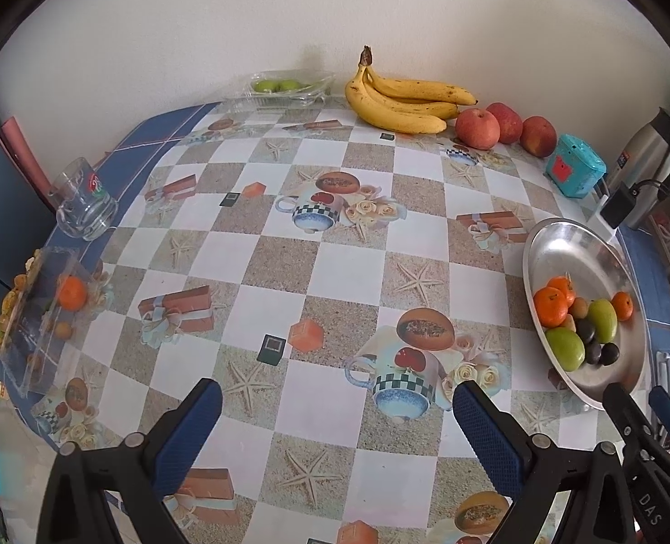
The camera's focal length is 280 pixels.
1. What's the distance from my viewpoint to pixel (557, 374), in centimetres?
around 19.8 cm
2. Using depth, how far is pixel (244, 523) from pixel (394, 262), in centimetres?
around 27.5 cm
3. Distance of pixel (552, 171) from the lens, in centimetres?
around 34.4 cm
4. What's nearer the camera in this picture, pixel (394, 412) or pixel (179, 275)?
pixel (394, 412)
5. At what distance from the camera does pixel (394, 262) appear, in centimetres?
around 26.8 cm
